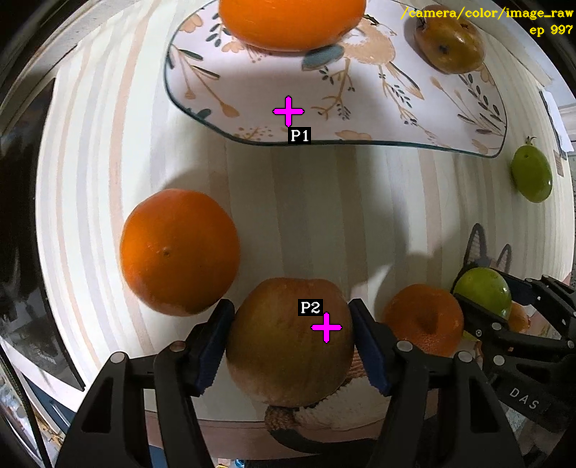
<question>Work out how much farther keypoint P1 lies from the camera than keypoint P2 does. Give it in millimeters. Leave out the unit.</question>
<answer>24</answer>
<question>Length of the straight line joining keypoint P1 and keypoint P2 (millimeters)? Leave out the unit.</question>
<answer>114</answer>
